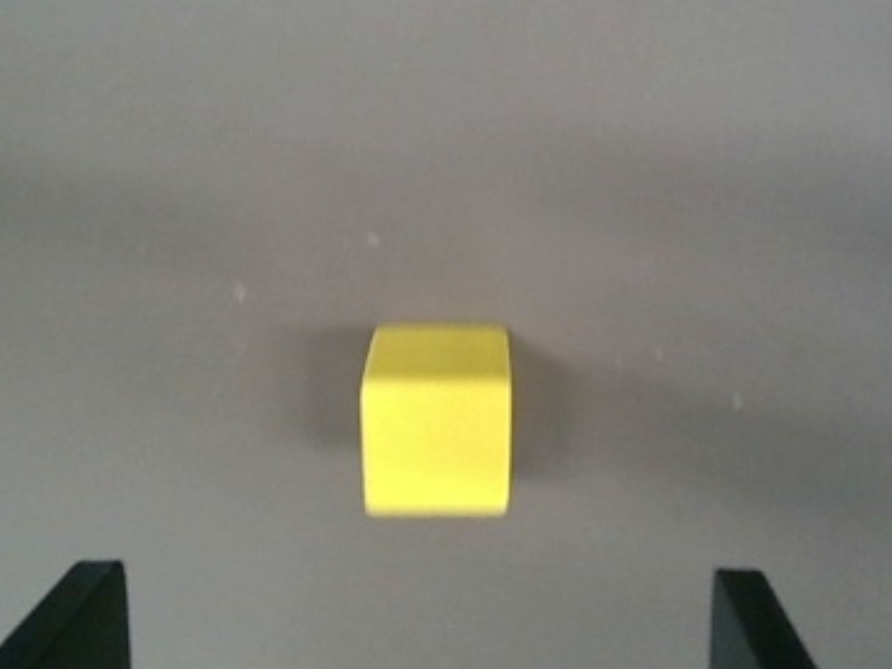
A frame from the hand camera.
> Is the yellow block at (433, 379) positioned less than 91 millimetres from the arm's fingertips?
nope
